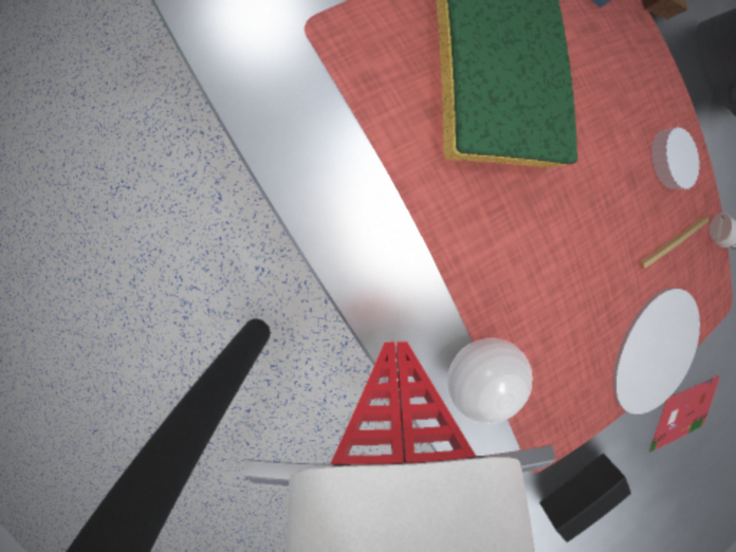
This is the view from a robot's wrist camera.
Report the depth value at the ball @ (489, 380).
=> About 132 millimeters
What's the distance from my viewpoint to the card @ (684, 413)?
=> About 194 millimeters
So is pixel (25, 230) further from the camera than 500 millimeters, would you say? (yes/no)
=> Yes
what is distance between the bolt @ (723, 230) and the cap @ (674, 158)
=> About 73 millimeters
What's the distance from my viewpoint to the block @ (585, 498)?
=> About 172 millimeters
